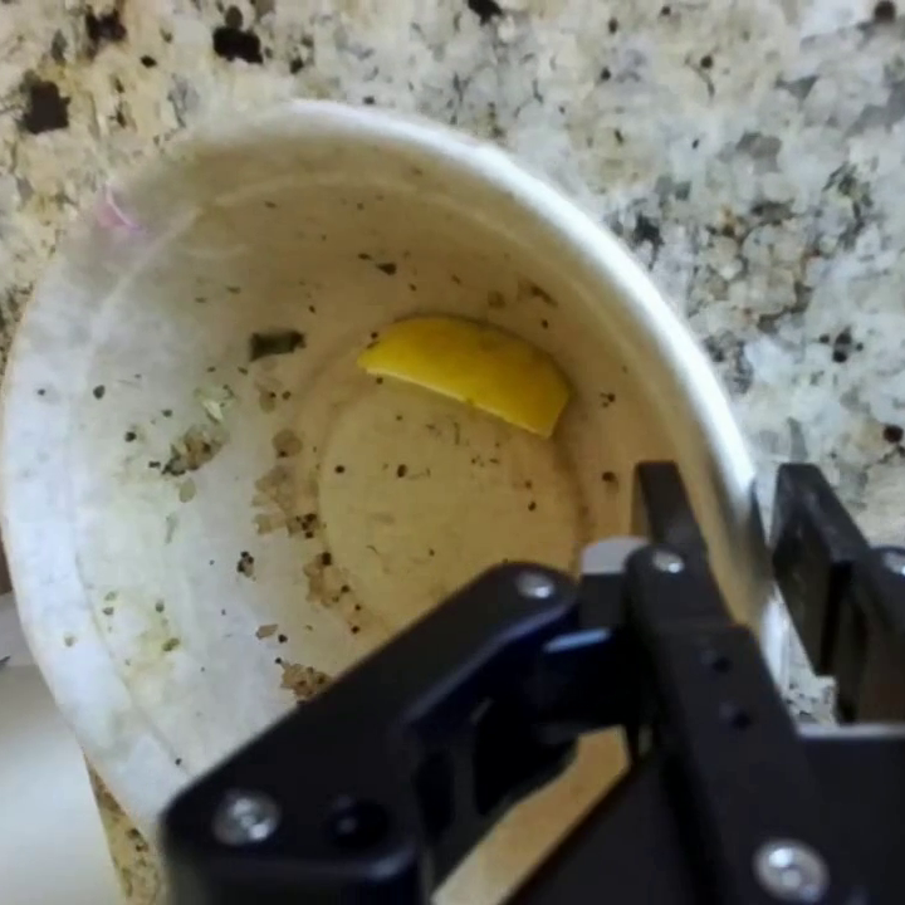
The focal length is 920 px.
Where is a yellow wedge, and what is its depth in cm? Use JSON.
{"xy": [471, 368], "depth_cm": 22.7}
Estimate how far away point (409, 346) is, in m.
0.230
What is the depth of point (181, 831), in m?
0.079
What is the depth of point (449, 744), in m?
0.100
